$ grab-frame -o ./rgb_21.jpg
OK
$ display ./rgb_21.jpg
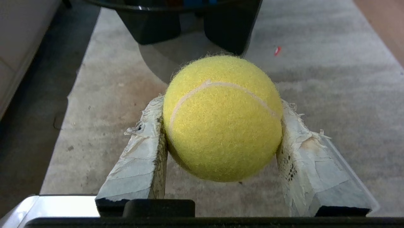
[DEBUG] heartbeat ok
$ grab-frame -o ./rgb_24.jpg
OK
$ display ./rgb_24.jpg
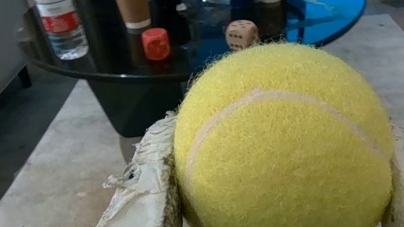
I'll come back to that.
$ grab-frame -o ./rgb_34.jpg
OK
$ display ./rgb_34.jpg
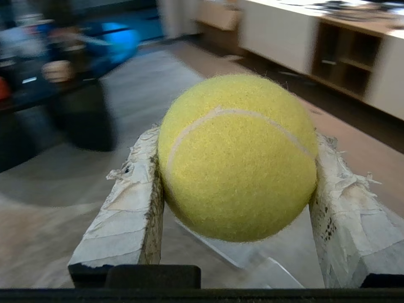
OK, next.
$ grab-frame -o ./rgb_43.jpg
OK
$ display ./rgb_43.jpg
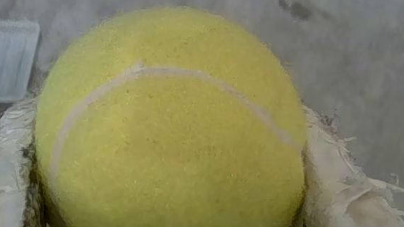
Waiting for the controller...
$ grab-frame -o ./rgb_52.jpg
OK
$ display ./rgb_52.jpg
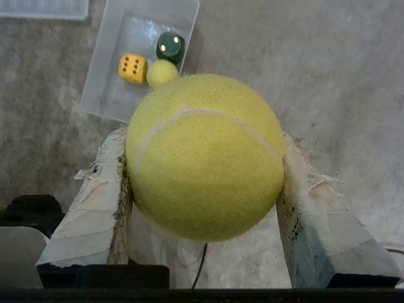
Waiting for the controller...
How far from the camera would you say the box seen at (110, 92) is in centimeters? 59.5 cm
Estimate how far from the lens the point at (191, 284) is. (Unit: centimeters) 58.8 cm
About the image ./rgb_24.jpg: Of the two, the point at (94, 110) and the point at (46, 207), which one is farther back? the point at (94, 110)
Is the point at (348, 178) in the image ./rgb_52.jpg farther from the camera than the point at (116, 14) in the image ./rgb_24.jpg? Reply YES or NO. NO
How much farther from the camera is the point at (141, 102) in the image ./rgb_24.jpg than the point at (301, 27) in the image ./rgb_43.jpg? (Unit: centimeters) 26.5 cm
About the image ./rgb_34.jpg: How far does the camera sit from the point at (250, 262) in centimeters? 78.8 cm
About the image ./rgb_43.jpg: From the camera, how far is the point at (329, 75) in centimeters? 90.2 cm
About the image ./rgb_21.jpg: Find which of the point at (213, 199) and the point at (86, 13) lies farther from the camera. the point at (86, 13)
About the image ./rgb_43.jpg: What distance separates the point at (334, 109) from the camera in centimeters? 86.1 cm
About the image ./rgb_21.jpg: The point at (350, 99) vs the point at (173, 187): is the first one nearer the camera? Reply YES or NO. NO
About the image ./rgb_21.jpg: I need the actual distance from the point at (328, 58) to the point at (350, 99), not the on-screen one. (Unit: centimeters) 23.6 cm
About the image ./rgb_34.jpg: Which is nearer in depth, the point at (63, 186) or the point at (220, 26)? the point at (63, 186)
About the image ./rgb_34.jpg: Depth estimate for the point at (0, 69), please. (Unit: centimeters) 95.1 cm
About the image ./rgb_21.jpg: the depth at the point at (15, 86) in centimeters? 81.3 cm
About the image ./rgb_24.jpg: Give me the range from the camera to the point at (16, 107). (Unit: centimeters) 158.6 cm
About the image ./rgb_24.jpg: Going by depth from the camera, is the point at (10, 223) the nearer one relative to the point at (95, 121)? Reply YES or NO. YES
